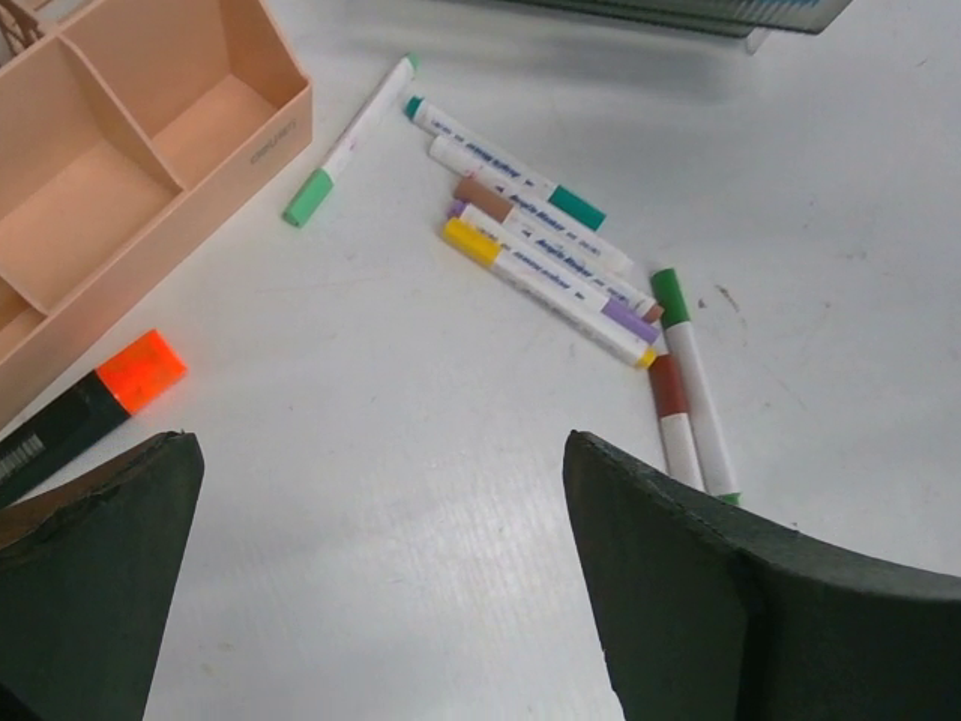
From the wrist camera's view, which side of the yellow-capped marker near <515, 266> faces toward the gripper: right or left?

left

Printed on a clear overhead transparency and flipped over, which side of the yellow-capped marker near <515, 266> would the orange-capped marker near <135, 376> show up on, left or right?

right

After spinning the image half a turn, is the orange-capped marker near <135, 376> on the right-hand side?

yes

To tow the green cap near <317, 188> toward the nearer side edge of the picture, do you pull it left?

yes

